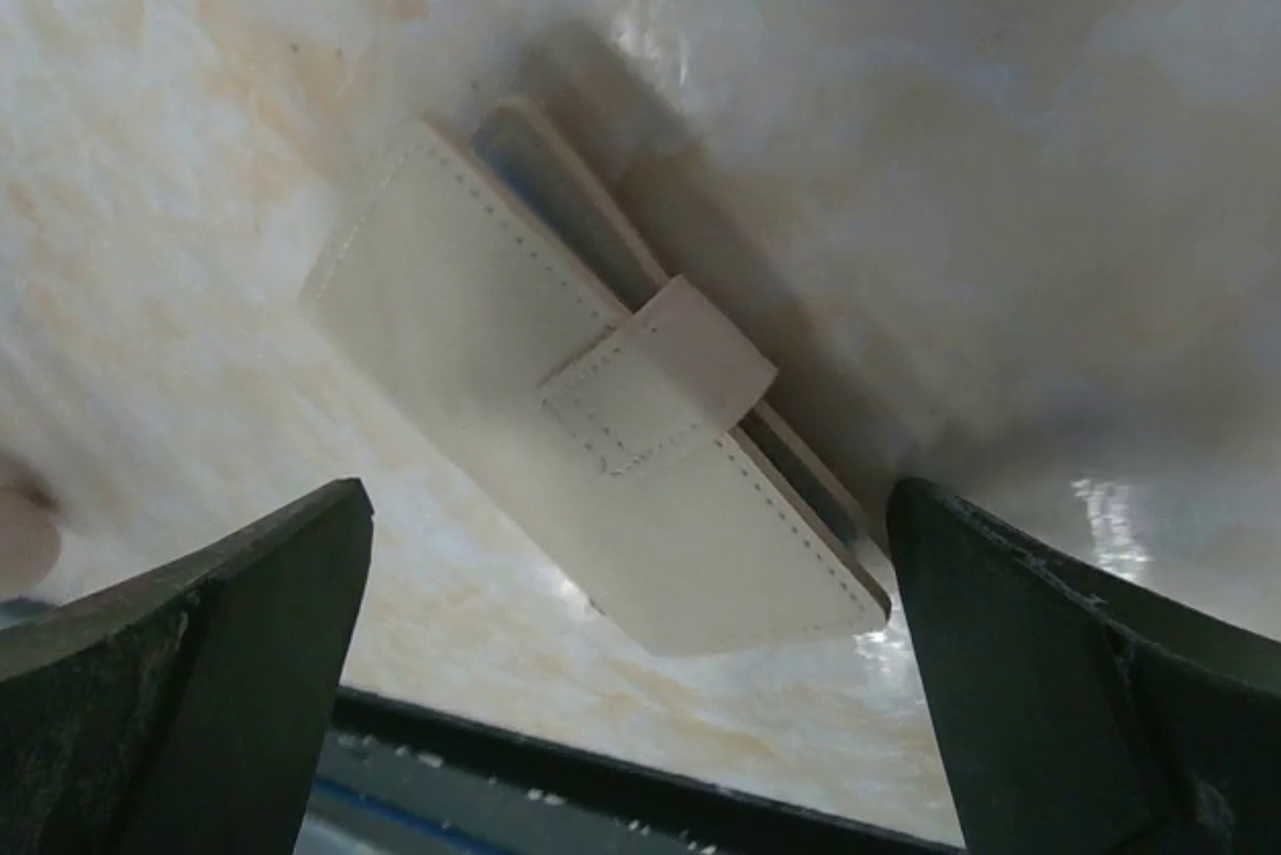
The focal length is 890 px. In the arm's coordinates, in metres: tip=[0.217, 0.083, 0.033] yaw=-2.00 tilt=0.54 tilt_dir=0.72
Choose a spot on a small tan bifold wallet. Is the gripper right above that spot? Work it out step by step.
Small tan bifold wallet: at (555, 356)
Spot straight below the gripper: (634, 489)
Gap right in the picture ≈ -0.014 m
Gap up in the picture ≈ 0.023 m
Picture right, in the arm's axes = (cos(yaw), sin(yaw)) = (cos(-2.00), sin(-2.00)) = (-0.416, -0.909)
Picture up, in the arm's axes = (-sin(yaw), cos(yaw)) = (0.909, -0.416)
Move = gap right × picture right + gap up × picture up = -0.014 × (-0.416, -0.909) + 0.023 × (0.909, -0.416) = (0.027, 0.003) m
Goal = tip + move = (0.217, 0.083) + (0.027, 0.003) = (0.244, 0.086) m
Length of the move = √(0.027² + 0.003²) = 0.027 m
Lined up (within 0.02 m)? 0.027 ≥ 0.02, so no
